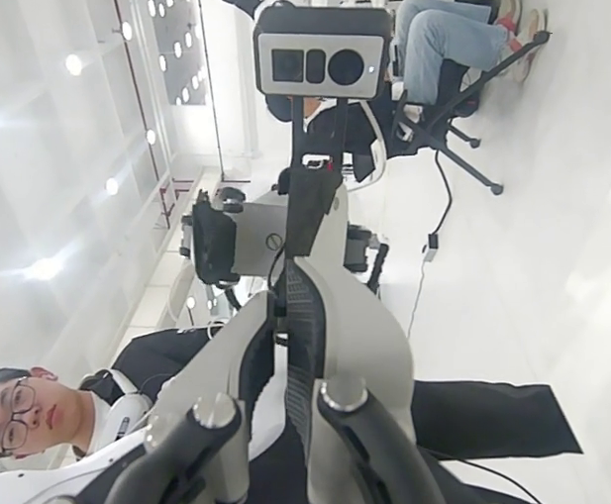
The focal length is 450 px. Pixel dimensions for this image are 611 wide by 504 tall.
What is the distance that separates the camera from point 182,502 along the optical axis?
0.069 metres

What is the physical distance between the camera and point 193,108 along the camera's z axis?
637.4 cm

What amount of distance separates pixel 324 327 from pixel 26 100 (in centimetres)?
487.5

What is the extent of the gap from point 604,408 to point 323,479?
37.4 centimetres

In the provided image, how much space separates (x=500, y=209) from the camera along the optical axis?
7.478 ft

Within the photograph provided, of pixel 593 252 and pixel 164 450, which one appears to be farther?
pixel 593 252

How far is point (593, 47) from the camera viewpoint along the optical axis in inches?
63.72

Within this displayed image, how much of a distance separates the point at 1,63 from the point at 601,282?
4.785 metres

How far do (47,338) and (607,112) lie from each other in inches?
183.35

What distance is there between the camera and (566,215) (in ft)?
5.633

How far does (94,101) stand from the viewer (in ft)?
16.115

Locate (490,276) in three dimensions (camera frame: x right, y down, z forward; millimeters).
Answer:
(963, 146, 2384)

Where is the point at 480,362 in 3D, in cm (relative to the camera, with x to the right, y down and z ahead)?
(95.2, 62.4, 244.3)

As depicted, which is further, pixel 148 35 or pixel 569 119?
pixel 148 35

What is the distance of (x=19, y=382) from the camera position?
781 millimetres

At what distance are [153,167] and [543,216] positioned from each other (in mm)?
5395

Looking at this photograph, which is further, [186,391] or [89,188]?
[89,188]

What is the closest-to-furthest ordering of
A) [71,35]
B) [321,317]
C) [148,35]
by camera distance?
1. [321,317]
2. [71,35]
3. [148,35]

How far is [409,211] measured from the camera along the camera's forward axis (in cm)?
410.6

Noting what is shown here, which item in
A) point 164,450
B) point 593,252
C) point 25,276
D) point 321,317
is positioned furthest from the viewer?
point 25,276

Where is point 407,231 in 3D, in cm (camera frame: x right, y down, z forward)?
(90.7, -16.1, 412.7)

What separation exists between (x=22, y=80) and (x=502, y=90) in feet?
13.191

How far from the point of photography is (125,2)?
17.903ft
